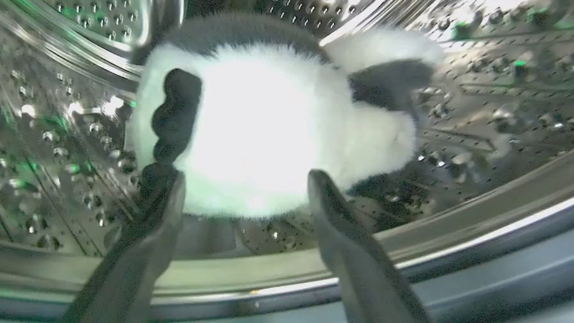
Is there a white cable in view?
no
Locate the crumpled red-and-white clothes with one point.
I can't see the crumpled red-and-white clothes here.
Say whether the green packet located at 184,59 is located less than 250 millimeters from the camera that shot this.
I can't spot any green packet.
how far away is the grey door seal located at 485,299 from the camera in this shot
Somewhere near 130 millimeters.
